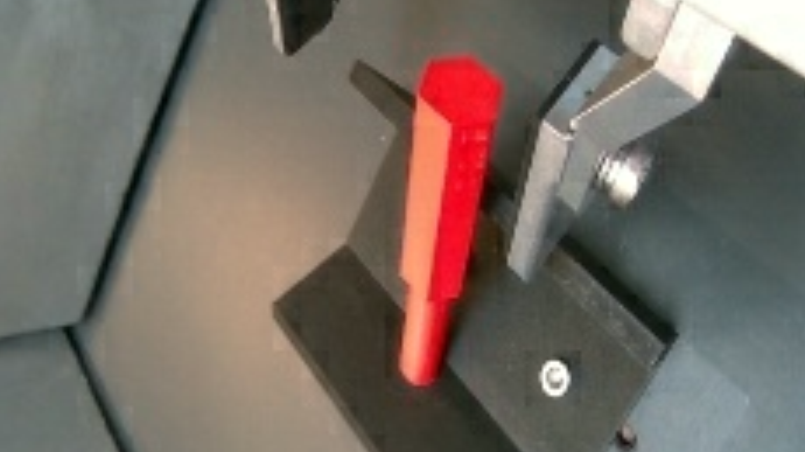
Q1. Give your best guess for how wide the peg at (446,218) is. (Unit: centimetres)
A1. 2.2 cm.

Q2. Need the peg at (446,218)'s length. (Unit: centimetres)
A2. 10.1 cm.

Q3. Which is the more faraway one, the peg at (446,218) or the fixture at (498,422)?
A3. The fixture.

